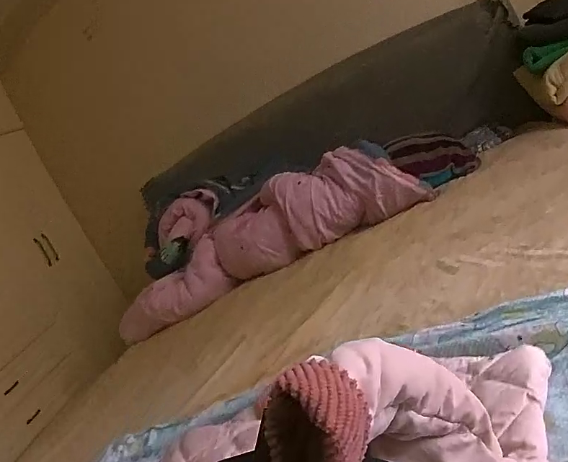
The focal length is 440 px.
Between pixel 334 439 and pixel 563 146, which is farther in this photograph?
pixel 563 146

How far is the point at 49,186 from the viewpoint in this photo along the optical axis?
2881mm

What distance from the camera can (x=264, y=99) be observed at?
232.7 centimetres

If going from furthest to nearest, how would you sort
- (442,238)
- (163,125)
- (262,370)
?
(163,125) > (442,238) > (262,370)

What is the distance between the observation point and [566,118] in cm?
131.5

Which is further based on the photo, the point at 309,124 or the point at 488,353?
the point at 309,124

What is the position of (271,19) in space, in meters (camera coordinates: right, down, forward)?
(-0.081, -1.143, 2.191)

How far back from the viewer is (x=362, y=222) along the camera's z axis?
1.45 metres

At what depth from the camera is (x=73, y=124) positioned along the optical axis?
2.74 metres

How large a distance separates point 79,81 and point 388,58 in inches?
76.91

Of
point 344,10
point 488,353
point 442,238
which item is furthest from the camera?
point 344,10

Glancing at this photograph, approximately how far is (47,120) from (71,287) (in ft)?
3.98

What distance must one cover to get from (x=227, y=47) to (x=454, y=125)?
1.28 metres

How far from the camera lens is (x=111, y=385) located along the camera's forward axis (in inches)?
54.58

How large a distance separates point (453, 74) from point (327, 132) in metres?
0.65

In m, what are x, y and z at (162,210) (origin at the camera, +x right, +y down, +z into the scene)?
(-0.546, -0.106, 1.957)

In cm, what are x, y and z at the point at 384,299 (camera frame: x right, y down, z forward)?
(19.9, 13.3, 85.7)

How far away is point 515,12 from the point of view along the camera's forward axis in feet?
5.37

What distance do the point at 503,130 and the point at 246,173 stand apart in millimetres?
1190

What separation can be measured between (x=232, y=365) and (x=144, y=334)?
0.89 meters

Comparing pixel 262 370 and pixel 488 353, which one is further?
pixel 262 370

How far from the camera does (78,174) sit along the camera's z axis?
9.354 feet

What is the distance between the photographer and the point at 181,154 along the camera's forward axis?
2565 millimetres
